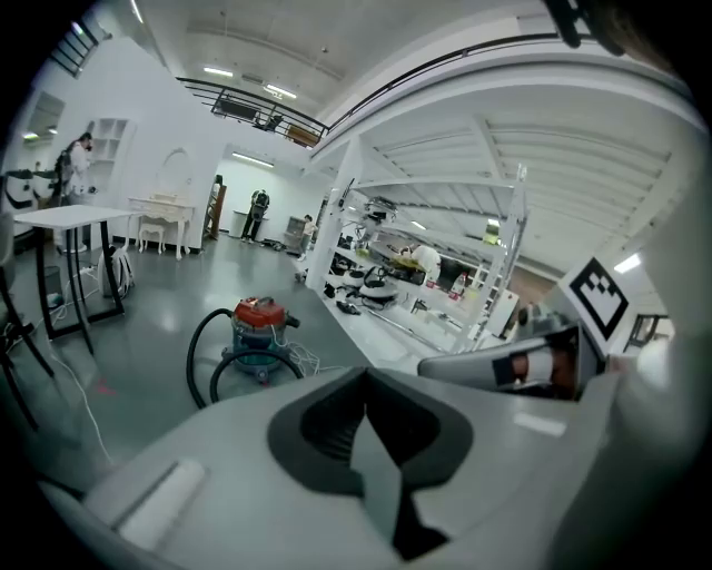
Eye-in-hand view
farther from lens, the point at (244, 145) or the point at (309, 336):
the point at (244, 145)
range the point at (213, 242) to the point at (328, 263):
3.04 metres
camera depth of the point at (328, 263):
2.46 metres
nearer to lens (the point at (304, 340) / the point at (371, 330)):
the point at (304, 340)
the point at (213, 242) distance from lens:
3.05 metres
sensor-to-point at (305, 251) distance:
5.51 metres
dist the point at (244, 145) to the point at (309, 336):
5.29 metres
